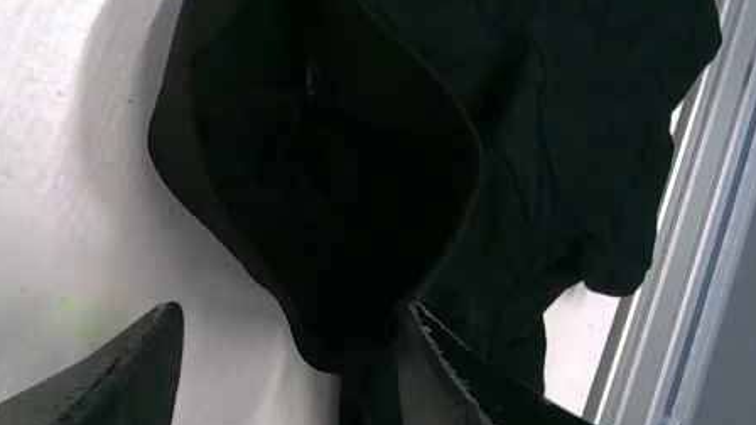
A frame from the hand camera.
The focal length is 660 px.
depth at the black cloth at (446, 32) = 232 millimetres
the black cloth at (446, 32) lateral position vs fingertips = 51 millimetres right
